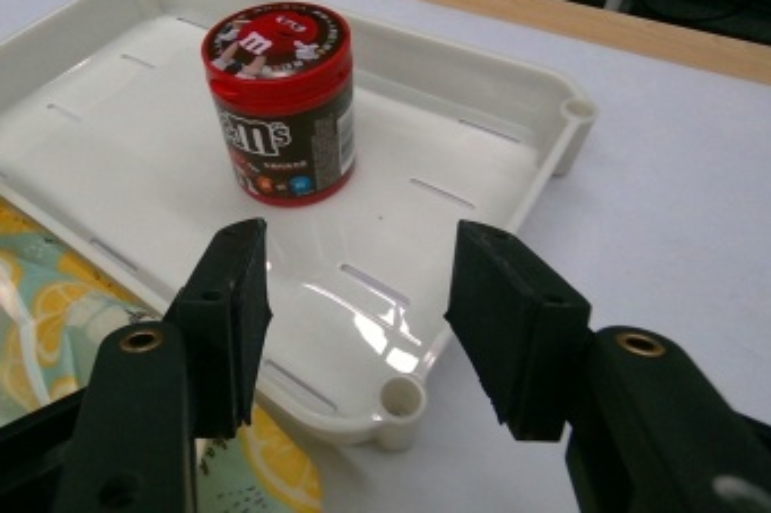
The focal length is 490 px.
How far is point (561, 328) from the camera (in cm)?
7.3
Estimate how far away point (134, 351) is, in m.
0.068
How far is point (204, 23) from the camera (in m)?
0.359
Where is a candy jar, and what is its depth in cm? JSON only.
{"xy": [283, 100], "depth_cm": 19.6}
